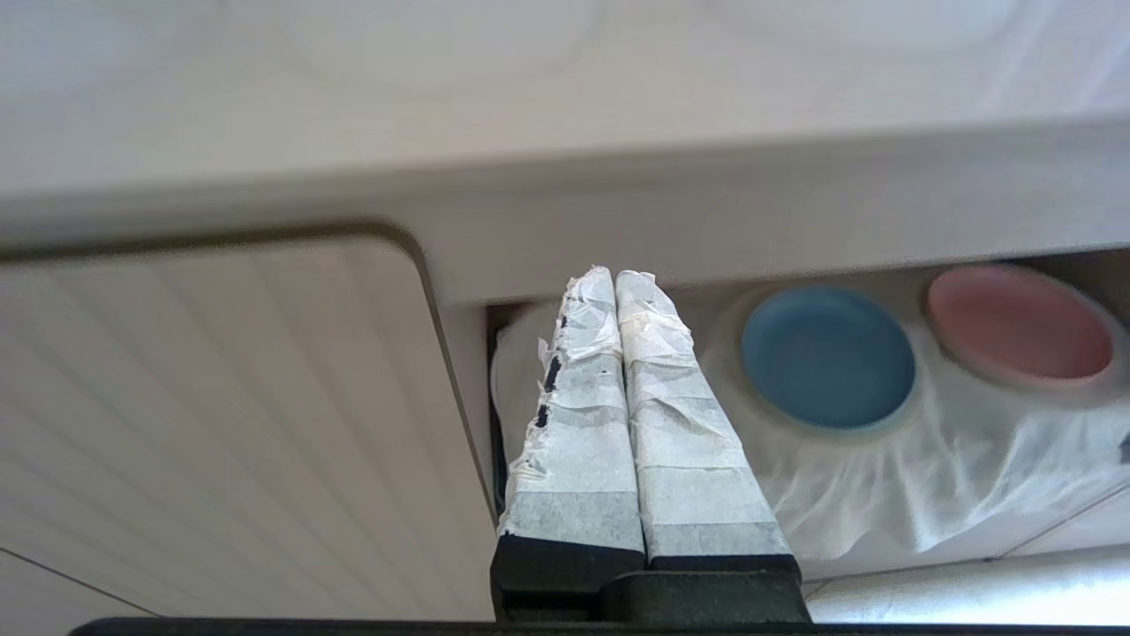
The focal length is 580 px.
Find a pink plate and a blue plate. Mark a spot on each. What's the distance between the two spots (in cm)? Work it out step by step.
Pink plate: pixel (1018, 325), depth ≈ 72.4 cm
Blue plate: pixel (825, 345), depth ≈ 71.3 cm
Gap in the image plane ≈ 25.2 cm
Depth gap = 72.4 - 71.3 = 1.1 cm
Total distance = √(gap in the image plane² + depth gap²) = √(25.2² + 1.1²) = 25.2 cm
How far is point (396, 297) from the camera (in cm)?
30.4
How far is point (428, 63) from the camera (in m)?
0.30
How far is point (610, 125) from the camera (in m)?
0.26
